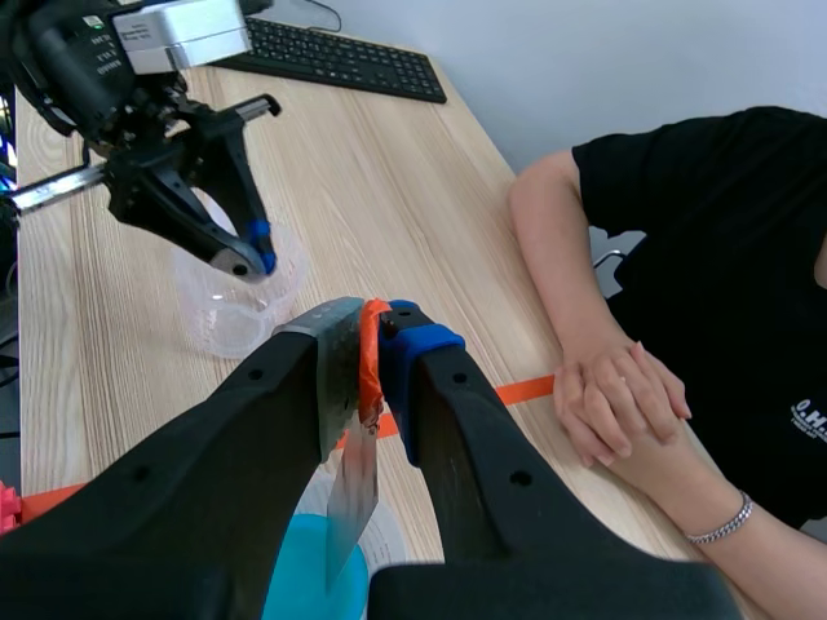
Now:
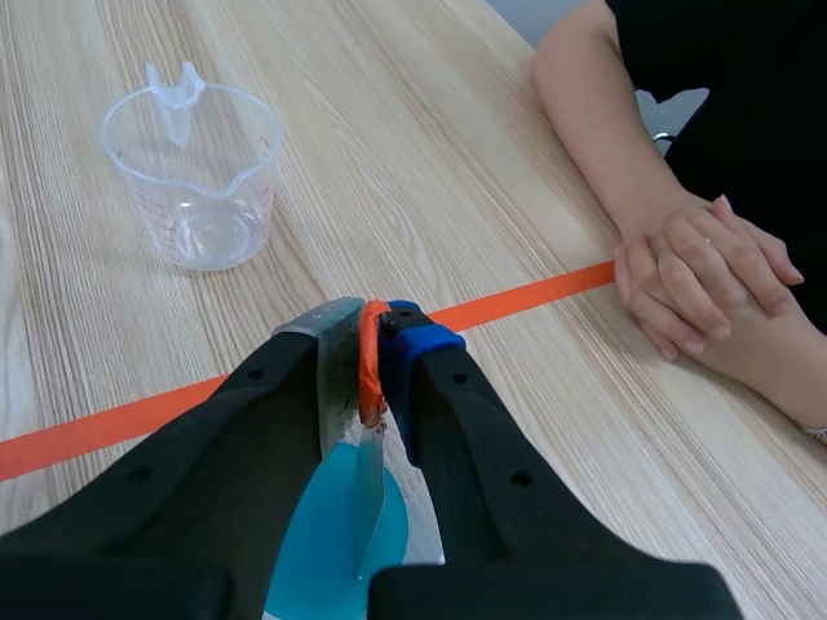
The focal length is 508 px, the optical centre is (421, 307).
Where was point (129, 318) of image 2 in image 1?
[163, 392]
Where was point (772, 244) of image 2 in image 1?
[674, 383]
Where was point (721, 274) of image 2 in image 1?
[629, 407]
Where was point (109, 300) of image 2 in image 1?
[148, 375]
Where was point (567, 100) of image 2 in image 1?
[534, 232]
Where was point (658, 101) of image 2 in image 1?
[608, 236]
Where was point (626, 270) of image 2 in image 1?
[561, 389]
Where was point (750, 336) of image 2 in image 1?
[647, 457]
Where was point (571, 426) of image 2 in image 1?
hidden
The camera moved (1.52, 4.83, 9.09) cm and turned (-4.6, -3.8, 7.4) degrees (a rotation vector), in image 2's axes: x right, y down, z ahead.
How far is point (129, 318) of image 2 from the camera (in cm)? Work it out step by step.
Match in image 1: (163, 392)
Lens distortion: small
Without the rotation = (163, 392) rotated by (4.6, 3.8, -7.4) degrees = (217, 378)
Disparity in x = 217 - 129 = 88 px
Pixels from centre = 217 - 421 = -204 px
Depth = (focal length * move right - pixels from centre * move ahead) / disparity = (508 * 1.52 - (-204) * 9.09) / 88 = (772.16 - (-1854.36)) / 88 = 2626.52 / 88 = 29.8 cm
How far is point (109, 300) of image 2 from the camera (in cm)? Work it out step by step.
Match in image 1: (148, 375)
Lens distortion: small
Without the rotation = (148, 375) rotated by (4.6, 3.8, -7.4) degrees = (200, 363)
Disparity in x = 200 - 109 = 91 px
Pixels from centre = 200 - 421 = -221 px
Depth = (focal length * move right - pixels from centre * move ahead) / disparity = (508 * 1.52 - (-221) * 9.09) / 91 = (772.16 - (-2008.89)) / 91 = 2781.05 / 91 = 30.6 cm
